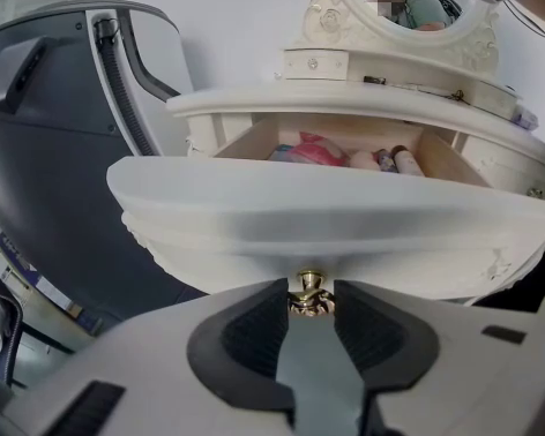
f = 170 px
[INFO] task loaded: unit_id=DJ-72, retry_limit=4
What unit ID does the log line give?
DJ-72
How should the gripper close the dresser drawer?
Push its front straight in, gently
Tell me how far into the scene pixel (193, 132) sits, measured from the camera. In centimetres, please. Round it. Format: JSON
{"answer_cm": 29}
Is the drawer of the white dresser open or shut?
Open
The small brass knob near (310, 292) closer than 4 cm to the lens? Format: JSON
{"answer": false}
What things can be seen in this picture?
A white dresser with a mirror, a drawer with a gold-coloured knob and some small items inside, a large dark grey and white object to the left, and the gripper's jaws.
